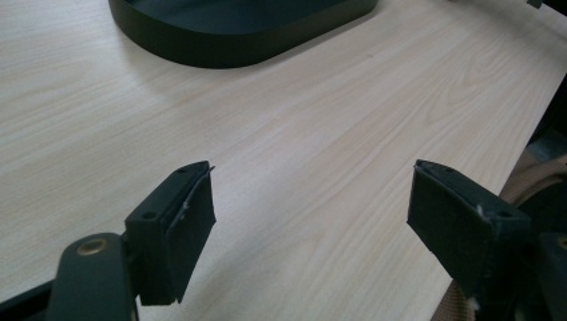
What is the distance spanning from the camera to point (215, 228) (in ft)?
0.498

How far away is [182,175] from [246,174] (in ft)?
0.281

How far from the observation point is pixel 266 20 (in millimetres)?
259

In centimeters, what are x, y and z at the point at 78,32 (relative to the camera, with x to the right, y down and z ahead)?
(-14.3, -8.9, 20.1)

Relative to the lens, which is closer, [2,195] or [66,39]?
[2,195]

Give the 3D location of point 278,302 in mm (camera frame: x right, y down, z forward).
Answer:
(-2, 68, 139)

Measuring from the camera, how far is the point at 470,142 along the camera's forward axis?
0.235 metres

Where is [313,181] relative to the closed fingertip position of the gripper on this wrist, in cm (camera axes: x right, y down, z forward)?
(0.9, 0.5, 6.7)

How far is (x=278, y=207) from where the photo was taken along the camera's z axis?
166mm

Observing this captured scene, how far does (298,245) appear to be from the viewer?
157 millimetres

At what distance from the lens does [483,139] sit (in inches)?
9.44

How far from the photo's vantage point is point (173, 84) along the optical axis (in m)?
0.196

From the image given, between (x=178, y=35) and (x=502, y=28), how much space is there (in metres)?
0.398

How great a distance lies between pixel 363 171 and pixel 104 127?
0.529 feet

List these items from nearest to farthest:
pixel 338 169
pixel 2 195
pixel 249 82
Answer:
pixel 2 195 < pixel 338 169 < pixel 249 82

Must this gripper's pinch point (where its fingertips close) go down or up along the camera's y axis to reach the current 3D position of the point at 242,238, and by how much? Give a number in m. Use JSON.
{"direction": "down", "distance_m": 0.033}

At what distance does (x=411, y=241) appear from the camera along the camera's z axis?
0.567 ft

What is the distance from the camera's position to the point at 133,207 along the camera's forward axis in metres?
0.148

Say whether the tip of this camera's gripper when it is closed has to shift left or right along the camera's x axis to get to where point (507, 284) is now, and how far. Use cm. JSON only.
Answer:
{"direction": "right", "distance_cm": 4.3}

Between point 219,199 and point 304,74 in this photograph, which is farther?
point 304,74

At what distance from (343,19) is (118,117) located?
215mm

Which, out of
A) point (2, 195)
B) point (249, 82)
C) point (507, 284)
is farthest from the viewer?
point (249, 82)

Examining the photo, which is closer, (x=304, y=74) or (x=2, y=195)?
(x=2, y=195)

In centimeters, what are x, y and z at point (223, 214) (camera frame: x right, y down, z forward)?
(-3.2, 2.9, 15.7)

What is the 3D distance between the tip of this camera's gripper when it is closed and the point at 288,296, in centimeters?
6.6

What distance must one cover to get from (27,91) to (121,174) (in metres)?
0.080

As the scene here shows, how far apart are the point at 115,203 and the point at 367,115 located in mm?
178
